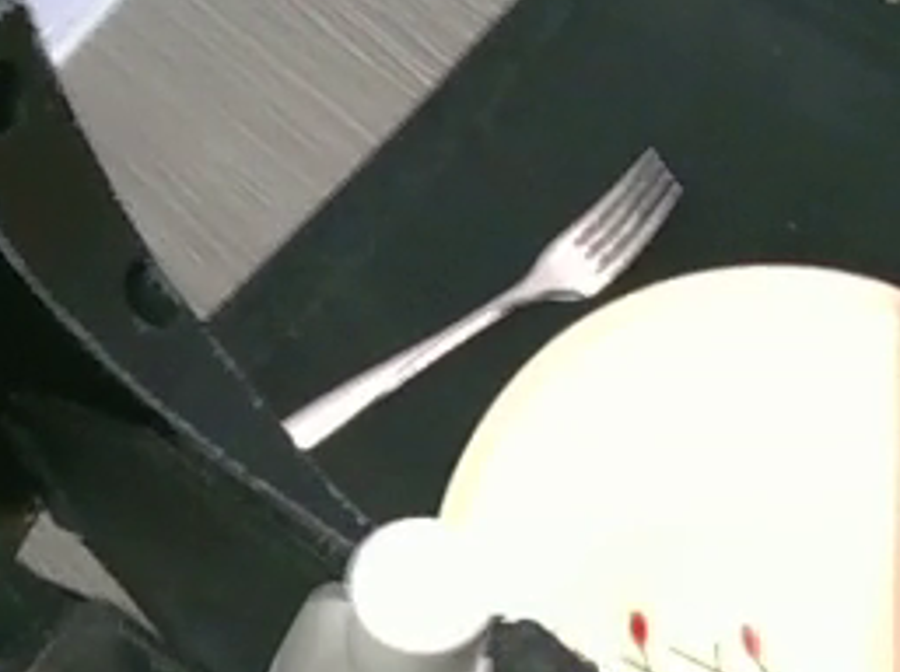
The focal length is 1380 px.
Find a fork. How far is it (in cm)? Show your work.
Position in the image: (495, 316)
Edges: (327, 440), (676, 182)
Size in the image = √((676 − 327)² + (440 − 182)²) = 434 px
Physical size ≈ 16.1 cm
Depth = focal length × physical size / size in the image = 1380 × 16.1 / 434 = 51.2 cm
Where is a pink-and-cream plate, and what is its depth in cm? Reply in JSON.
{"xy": [810, 526], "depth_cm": 44.3}
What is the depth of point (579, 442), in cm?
48.0
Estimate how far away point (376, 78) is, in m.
0.580
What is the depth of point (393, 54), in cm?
58.1
